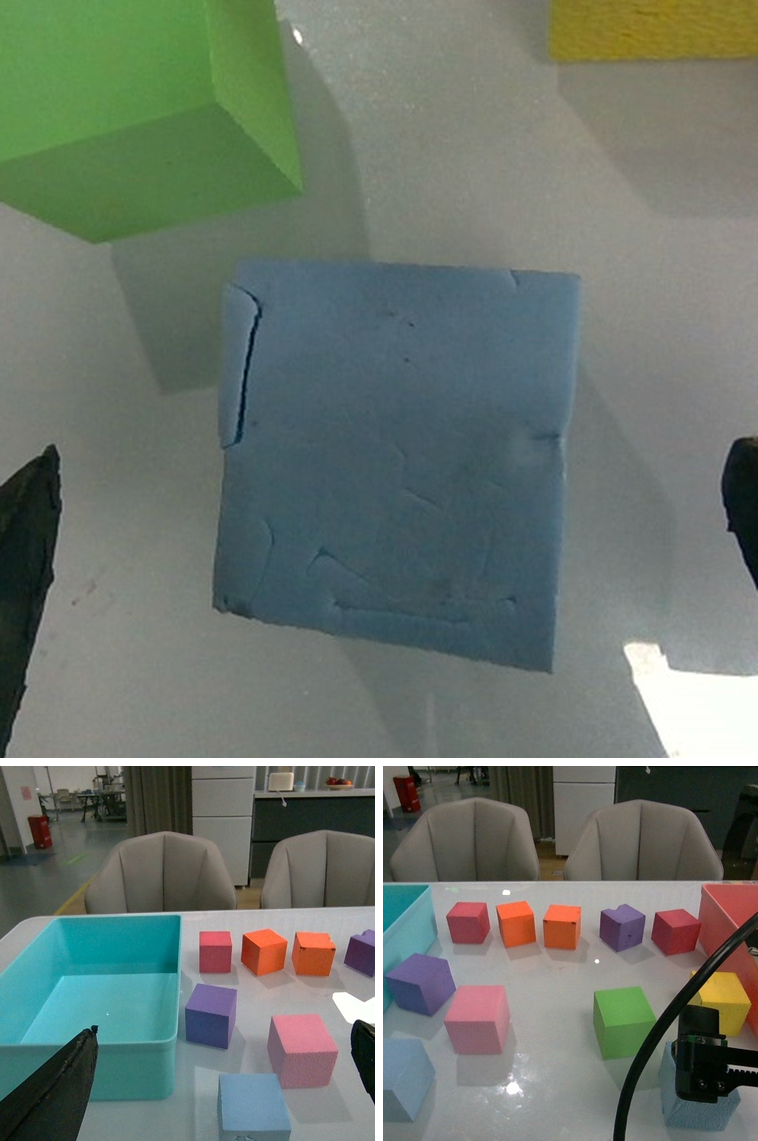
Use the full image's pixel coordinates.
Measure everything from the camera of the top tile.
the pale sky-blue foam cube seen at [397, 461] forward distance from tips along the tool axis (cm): 1.9
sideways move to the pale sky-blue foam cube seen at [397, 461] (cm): right by 0.8
